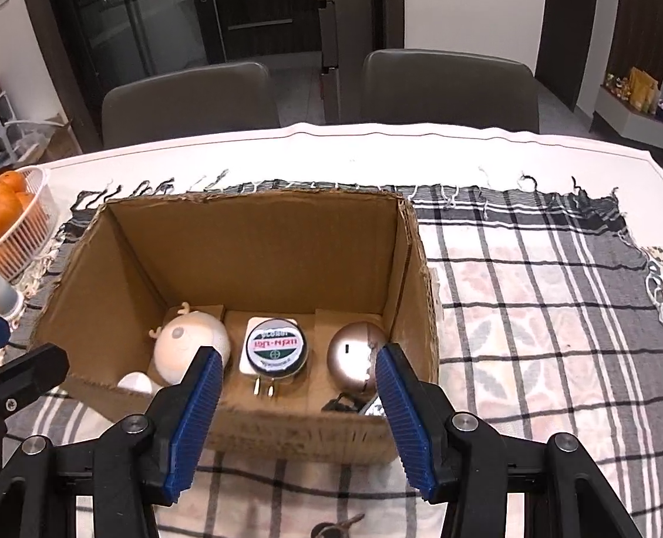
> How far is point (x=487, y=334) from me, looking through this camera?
32.7 centimeters
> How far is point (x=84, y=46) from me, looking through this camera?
113.4 centimeters
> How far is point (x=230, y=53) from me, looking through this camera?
283.6 centimeters
